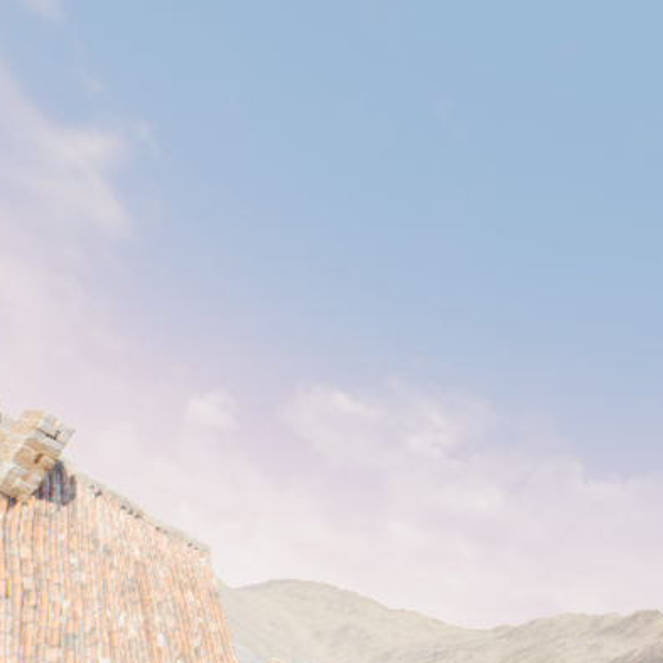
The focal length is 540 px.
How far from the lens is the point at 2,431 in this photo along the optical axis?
8.19 m

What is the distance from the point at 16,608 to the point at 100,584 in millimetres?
1558

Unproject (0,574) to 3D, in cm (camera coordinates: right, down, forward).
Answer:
(-379, 289, 638)

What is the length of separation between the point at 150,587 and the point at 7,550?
8.59 ft

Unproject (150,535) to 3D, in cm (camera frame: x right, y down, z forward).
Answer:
(-323, 382, 983)

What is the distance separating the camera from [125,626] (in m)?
7.46

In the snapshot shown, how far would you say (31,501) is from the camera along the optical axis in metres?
7.71

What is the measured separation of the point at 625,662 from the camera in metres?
59.2

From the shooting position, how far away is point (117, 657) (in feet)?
22.8

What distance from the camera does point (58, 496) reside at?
8.34 metres

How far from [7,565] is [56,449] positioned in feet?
5.84

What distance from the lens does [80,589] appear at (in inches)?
286

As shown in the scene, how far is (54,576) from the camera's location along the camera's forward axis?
7062mm

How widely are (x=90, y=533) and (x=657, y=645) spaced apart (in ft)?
249

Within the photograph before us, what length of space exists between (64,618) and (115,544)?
6.23ft

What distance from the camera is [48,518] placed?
307 inches

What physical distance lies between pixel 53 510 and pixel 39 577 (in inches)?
49.4

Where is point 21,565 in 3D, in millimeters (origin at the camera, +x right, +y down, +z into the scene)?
(-3748, 2937, 6709)
